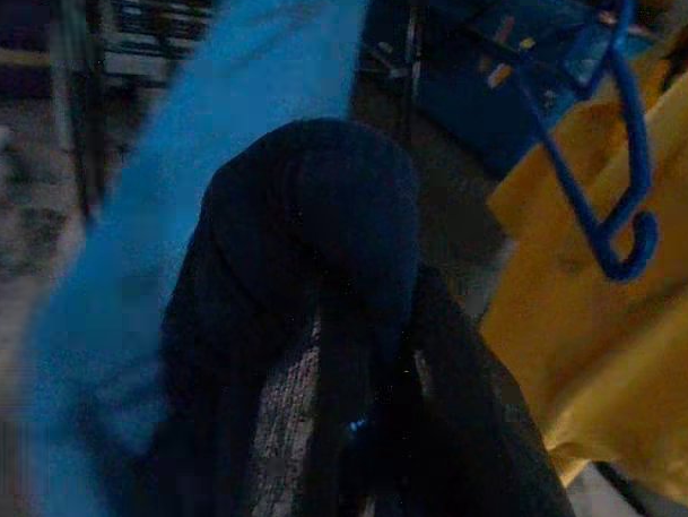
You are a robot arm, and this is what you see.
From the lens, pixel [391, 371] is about 68 mm away.
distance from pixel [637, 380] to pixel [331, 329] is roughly 371 mm
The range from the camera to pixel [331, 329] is 64 mm.
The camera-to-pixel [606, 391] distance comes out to 364 mm.
